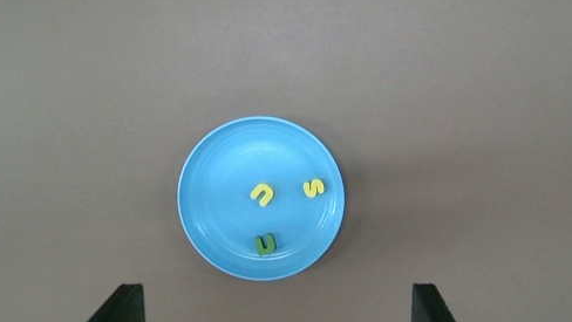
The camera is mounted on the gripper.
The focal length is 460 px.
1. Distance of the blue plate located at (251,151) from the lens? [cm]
55.0
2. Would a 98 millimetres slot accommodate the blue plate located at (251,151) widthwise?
no
